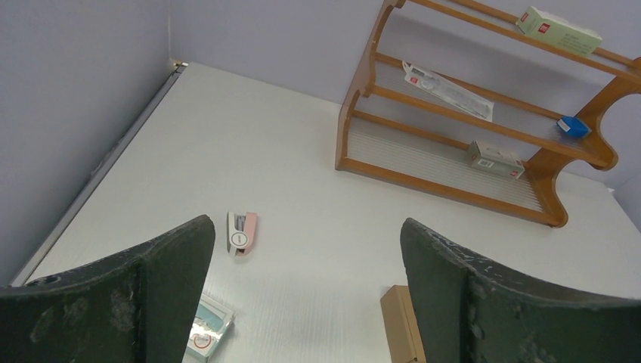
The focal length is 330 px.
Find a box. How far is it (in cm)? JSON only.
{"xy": [541, 26], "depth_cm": 49.6}
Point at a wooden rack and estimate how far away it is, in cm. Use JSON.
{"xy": [388, 150], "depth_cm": 68.9}
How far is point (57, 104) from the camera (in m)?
0.397
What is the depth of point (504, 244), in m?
0.604
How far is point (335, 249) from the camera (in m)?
0.495
